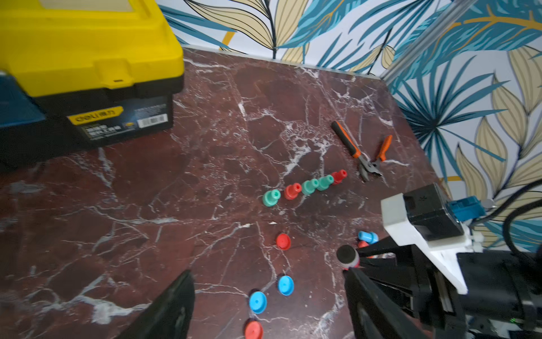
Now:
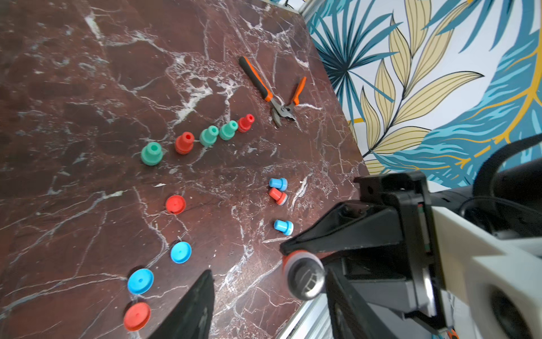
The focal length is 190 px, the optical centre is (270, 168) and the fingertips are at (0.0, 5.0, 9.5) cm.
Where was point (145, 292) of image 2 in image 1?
[259, 313]
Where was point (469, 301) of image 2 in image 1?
out of view
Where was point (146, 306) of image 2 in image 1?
[259, 326]
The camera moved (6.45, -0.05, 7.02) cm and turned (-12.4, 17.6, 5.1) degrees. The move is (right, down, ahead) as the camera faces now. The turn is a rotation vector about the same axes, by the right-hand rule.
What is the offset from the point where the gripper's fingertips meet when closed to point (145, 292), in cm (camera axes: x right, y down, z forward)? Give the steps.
Match in image 1: (259, 313)
Lens distortion: small
With the camera's turn undone = (259, 313) rotated by (12.4, -17.6, -5.1) degrees = (213, 265)
Shift in x = 213 − 145 = 68 px
Pixels from centre = 213 − 270 = -57 px
Depth = (focal length × move right − pixels from centre × move ahead) / shift = (190 × 6.45 − (-57) × 7.02) / 68 = (1225.5 − (-400.14)) / 68 = 1625.64 / 68 = 23.9 cm
Right of the camera ≈ -15.8 cm
Down from the camera ≈ 14.6 cm
Offset = (right, down, depth) − fingertips = (-15.8, 14.6, 23.9) − (0.0, 5.0, 9.5) = (-15.8, 9.6, 14.4) cm
Would the fingertips close on that exact spot? no
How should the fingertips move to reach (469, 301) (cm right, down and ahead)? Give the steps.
Match in image 1: out of view, so can't triangulate
Estimated depth ≈ 8.7 cm
Right of the camera ≈ 9.1 cm
Down from the camera ≈ 5.7 cm
Offset = (right, down, depth) − fingertips = (9.1, 5.7, 8.7) − (0.0, 5.0, 9.5) = (9.1, 0.7, -0.8) cm
Would the fingertips close on that exact spot? no
